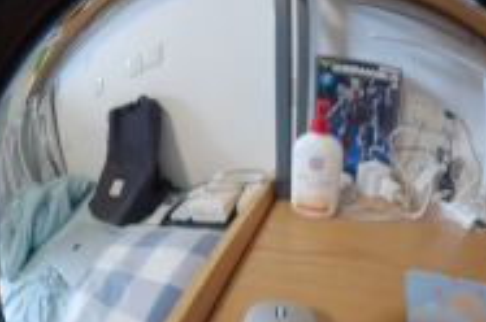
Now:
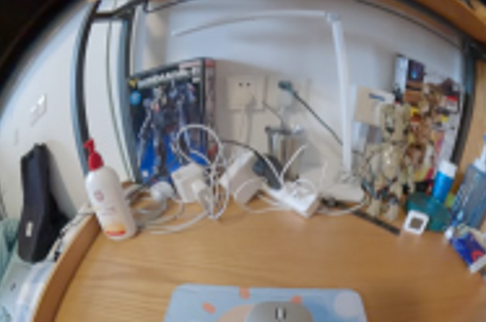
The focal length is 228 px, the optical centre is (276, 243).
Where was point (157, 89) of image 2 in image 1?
[355, 80]
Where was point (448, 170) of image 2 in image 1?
out of view
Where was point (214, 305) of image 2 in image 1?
[440, 289]
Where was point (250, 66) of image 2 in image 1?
[424, 89]
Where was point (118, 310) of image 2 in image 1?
[349, 289]
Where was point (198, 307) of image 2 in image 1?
[430, 290]
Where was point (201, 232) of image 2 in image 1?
[401, 226]
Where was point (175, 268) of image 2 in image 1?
[395, 254]
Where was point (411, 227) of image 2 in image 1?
out of view
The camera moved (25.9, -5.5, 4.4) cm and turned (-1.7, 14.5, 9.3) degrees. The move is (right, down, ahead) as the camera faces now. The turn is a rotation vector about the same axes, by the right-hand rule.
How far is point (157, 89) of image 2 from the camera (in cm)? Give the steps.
In image 1: (355, 80)
Lens distortion: too large to triangulate
Estimated depth ≈ 33.9 cm
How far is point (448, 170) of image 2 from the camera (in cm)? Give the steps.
In image 1: out of view, so can't triangulate
Estimated depth ≈ 40.5 cm
